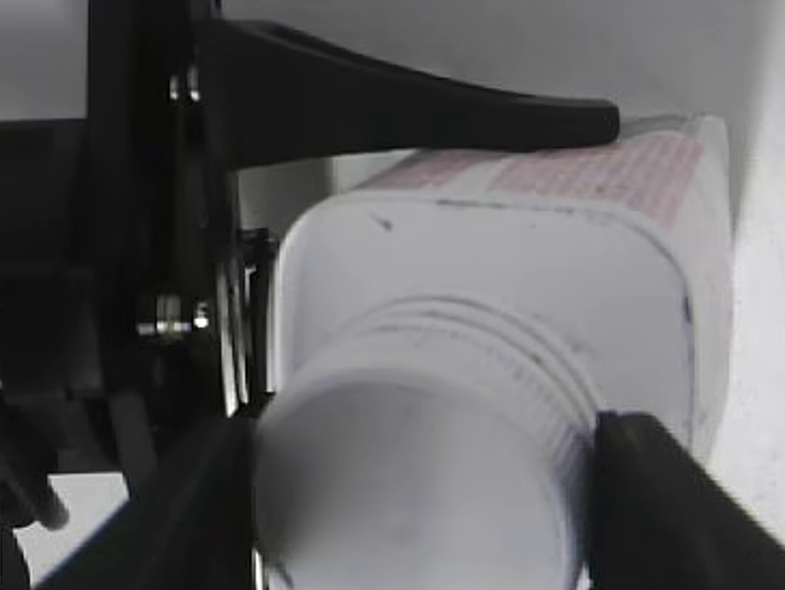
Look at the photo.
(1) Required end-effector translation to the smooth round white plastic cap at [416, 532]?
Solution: Head 0.001 meters left, 0.001 meters down and 0.005 meters back.
